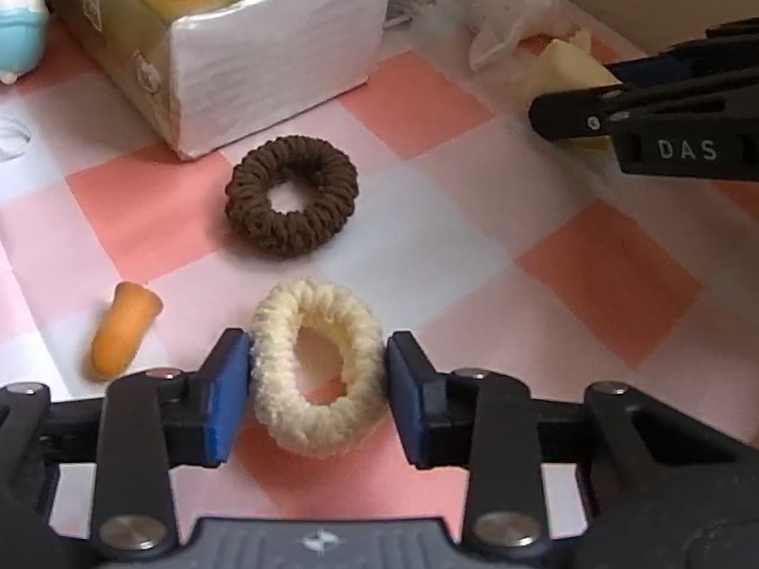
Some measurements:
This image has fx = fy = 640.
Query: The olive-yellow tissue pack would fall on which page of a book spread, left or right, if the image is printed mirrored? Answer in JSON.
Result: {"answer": "right"}
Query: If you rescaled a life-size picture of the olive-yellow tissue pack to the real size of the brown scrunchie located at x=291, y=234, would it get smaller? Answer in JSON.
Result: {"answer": "yes"}
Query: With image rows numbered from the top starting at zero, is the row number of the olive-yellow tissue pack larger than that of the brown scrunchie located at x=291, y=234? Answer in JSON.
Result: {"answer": "no"}
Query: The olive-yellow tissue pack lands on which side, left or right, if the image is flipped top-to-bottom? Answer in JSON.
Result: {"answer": "left"}
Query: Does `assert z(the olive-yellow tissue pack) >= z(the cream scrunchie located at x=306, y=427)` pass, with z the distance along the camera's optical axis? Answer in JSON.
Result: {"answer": "yes"}
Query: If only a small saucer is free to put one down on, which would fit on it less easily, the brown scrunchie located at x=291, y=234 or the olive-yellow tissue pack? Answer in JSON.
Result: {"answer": "the olive-yellow tissue pack"}
